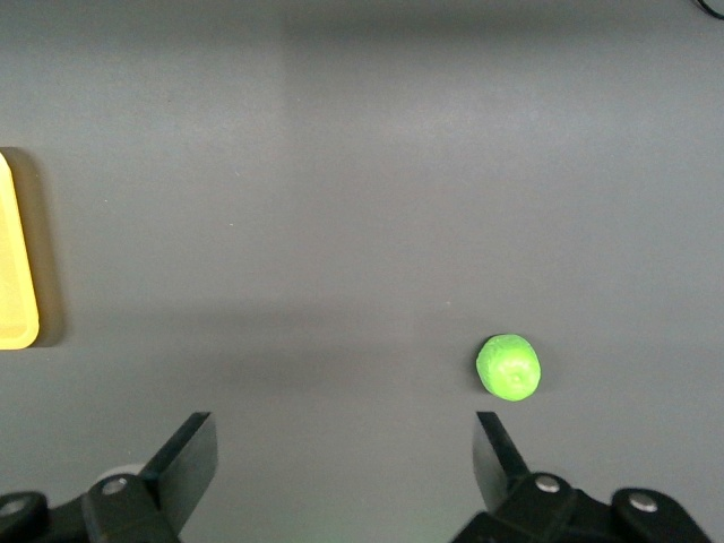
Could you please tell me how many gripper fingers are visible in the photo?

Two gripper fingers

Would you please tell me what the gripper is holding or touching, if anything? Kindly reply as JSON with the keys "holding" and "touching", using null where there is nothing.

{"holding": null, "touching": null}

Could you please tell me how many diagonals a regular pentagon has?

A regular pentagon has five diagonals.

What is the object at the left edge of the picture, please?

A yellow object with rounded corners, partly out of view

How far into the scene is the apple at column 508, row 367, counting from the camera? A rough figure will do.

506 mm

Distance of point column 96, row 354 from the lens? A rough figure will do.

598 mm

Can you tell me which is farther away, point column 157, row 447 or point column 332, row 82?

point column 157, row 447

